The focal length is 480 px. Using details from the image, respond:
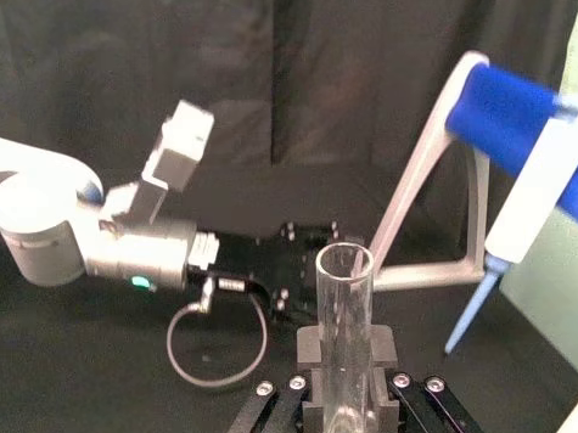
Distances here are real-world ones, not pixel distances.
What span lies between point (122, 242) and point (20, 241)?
7.3cm

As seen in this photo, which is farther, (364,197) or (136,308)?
(364,197)

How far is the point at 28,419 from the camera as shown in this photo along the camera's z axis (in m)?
0.40

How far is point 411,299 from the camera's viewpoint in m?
0.55

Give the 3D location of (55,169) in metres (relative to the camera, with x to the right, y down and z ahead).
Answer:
(-0.193, -0.039, 0.401)

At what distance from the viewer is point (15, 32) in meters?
0.66

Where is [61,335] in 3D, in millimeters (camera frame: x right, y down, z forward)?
(-217, 113, 471)

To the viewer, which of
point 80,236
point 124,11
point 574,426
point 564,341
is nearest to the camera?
point 574,426

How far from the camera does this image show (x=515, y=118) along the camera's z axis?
1.250ft

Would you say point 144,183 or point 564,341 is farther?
point 564,341

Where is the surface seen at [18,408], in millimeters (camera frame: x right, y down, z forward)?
(-218, 154, 402)

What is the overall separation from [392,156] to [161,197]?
623mm

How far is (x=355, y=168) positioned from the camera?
2.789 ft

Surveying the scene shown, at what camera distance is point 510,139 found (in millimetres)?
384

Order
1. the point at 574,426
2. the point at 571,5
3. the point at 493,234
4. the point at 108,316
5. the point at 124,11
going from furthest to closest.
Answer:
the point at 571,5
the point at 124,11
the point at 108,316
the point at 493,234
the point at 574,426

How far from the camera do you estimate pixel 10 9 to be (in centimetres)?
63.9

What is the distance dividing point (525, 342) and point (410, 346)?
0.420ft

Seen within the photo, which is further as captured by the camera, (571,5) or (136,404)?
(571,5)

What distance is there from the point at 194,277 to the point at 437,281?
317 millimetres

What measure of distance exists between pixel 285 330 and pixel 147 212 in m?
0.21

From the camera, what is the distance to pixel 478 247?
57.6 cm

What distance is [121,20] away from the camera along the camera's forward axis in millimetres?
669

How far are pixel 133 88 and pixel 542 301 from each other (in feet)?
2.72
